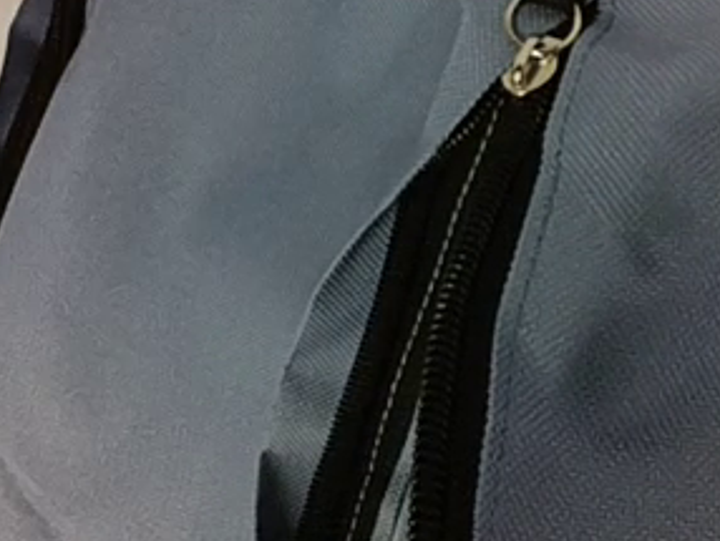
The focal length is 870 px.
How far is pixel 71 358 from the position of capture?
0.824ft

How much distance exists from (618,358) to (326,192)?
87 millimetres

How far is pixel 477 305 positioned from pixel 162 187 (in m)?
0.12

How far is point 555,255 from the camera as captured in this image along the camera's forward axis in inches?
5.83

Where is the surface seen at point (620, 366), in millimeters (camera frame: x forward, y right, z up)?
(143, 44, -17)

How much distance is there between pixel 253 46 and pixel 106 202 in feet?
0.21

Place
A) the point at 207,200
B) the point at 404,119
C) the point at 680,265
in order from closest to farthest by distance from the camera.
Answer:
the point at 680,265
the point at 404,119
the point at 207,200

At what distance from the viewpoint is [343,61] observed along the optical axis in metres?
0.20

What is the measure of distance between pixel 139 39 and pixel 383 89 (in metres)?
0.09

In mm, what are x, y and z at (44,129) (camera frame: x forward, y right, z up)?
(259, -100, 42)

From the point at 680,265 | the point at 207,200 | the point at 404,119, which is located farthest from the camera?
the point at 207,200

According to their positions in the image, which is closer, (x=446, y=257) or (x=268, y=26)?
(x=446, y=257)

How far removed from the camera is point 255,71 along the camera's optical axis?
21.6 centimetres

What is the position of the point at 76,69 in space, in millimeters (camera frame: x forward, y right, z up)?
(251, -87, 59)

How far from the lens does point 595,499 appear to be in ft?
0.46

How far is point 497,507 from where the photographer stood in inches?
5.73

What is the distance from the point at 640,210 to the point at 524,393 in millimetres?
38

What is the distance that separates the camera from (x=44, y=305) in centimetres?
25.8

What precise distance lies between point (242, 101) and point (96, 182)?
0.06 meters

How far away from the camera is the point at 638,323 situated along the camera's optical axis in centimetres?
14.2

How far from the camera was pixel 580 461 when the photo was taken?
143 mm
